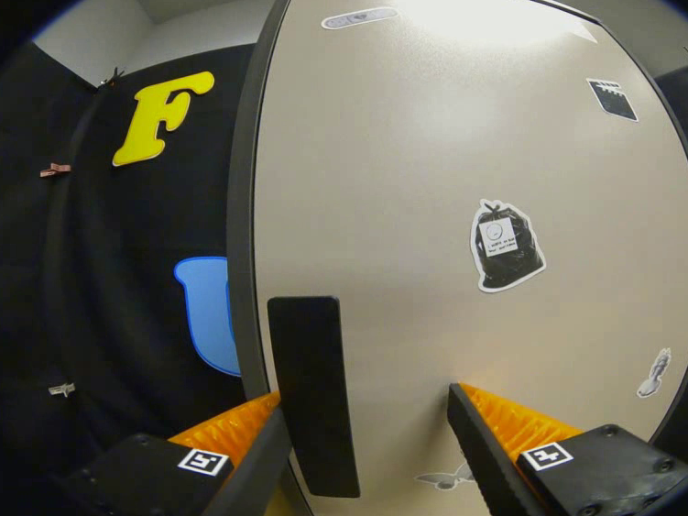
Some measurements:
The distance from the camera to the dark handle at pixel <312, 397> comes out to 118 millimeters.
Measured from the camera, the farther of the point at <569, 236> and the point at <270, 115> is the point at <270, 115>.
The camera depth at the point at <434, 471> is 136 millimeters.
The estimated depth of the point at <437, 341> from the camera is 140 millimeters.
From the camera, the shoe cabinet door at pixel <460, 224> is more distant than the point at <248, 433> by 45 millimeters.
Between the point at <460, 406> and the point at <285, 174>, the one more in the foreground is the point at <460, 406>.
